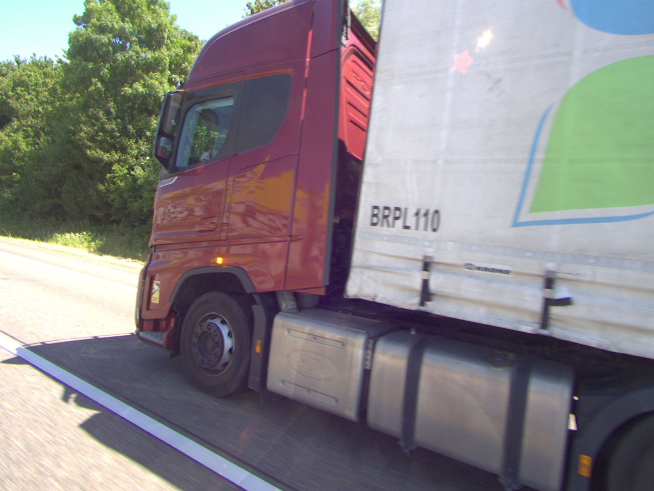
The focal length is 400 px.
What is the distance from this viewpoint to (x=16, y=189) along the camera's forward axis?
3182cm

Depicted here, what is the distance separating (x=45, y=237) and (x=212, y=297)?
26.6 metres

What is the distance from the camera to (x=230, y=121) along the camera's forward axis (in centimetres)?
356

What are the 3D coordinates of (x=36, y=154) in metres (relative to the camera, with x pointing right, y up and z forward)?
(-21.91, 6.63, 31.70)

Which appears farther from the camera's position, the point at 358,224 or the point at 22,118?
the point at 22,118

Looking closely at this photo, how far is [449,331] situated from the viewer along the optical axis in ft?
10.4

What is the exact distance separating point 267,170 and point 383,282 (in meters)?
1.50

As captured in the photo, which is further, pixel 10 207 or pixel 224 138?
pixel 10 207

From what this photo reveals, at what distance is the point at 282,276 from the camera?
3.45 metres

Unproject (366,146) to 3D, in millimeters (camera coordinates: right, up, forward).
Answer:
(299, 721, 3076)

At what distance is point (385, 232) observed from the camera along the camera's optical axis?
294cm

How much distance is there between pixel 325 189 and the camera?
3.24 m

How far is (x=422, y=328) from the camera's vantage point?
3367 mm

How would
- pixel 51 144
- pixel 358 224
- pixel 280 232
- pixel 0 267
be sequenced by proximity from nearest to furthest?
pixel 358 224 < pixel 280 232 < pixel 0 267 < pixel 51 144

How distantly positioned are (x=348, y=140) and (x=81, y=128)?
2766cm

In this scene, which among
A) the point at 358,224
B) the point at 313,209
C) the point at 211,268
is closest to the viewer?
the point at 358,224

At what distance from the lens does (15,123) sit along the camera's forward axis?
38912mm

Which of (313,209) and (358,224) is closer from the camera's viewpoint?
(358,224)

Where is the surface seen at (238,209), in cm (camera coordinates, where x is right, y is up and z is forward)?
(-82, 32, 380)

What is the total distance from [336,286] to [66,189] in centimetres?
3057

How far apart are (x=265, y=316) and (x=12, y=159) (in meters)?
38.8

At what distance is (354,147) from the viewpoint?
312 centimetres

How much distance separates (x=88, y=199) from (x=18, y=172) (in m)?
12.4
